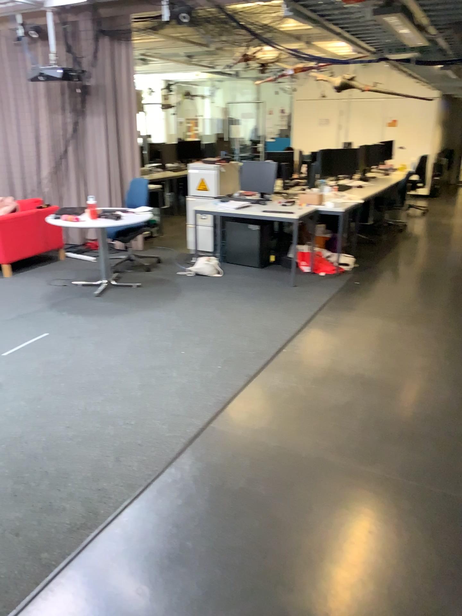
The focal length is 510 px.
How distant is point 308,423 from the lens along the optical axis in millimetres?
2838

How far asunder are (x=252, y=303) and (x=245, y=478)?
2422 millimetres

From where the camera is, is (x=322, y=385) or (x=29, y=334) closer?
(x=322, y=385)

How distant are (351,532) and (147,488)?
2.97ft

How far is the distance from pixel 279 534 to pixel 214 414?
3.12ft

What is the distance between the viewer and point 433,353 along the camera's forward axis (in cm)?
368

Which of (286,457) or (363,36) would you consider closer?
(286,457)

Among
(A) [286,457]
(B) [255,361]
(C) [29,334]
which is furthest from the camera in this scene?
(C) [29,334]

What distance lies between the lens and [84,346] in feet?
12.4

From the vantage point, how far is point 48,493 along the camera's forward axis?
228cm

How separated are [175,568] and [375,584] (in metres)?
0.73

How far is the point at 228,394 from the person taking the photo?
3.13m

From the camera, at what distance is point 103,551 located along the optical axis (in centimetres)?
198

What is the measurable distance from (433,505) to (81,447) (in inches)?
66.4

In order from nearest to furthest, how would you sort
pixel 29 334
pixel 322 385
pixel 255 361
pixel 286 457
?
pixel 286 457 → pixel 322 385 → pixel 255 361 → pixel 29 334

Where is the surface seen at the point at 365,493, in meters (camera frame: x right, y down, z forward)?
(0.61, 0.86, 2.30)

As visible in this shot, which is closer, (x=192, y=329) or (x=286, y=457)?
(x=286, y=457)

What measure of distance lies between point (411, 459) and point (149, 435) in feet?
4.39

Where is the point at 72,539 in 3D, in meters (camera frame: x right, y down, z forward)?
(-0.63, 0.94, 2.03)

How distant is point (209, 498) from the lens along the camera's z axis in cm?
226

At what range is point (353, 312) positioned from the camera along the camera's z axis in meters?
4.43

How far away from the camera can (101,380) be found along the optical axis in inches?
129

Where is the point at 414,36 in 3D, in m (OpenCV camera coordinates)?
(1.23, -1.77, 3.41)
